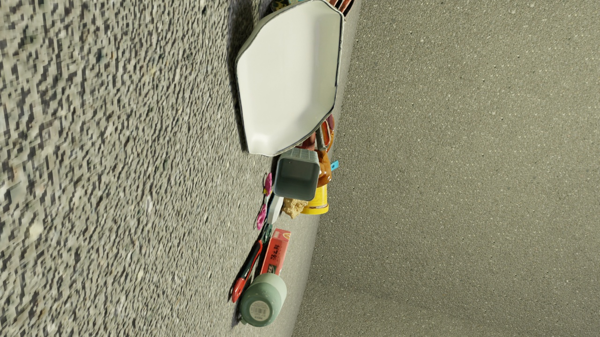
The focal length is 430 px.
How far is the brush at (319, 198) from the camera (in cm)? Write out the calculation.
Opposite edges: (282, 209), (338, 165)
Real size across the line of sight ~ 20.2 cm
Size in pixels = sqrt((338 - 282)**2 + (209 - 165)**2) = 71 px
Depth = focal length * real size / size in pixels = 430 * 20.2 / 71 = 122.3 cm
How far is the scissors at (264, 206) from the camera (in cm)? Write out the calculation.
Opposite edges: (271, 172), (258, 230)
Real size across the line of sight ~ 12.1 cm
Size in pixels = sqrt((271 - 258)**2 + (230 - 172)**2) = 59 px
Depth = focal length * real size / size in pixels = 430 * 12.1 / 59 = 88.2 cm
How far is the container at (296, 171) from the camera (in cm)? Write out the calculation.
Opposite edges: (300, 148), (292, 198)
Real size across the line of sight ~ 11.2 cm
Size in pixels = sqrt((300 - 292)**2 + (198 - 148)**2) = 51 px
Depth = focal length * real size / size in pixels = 430 * 11.2 / 51 = 94.4 cm
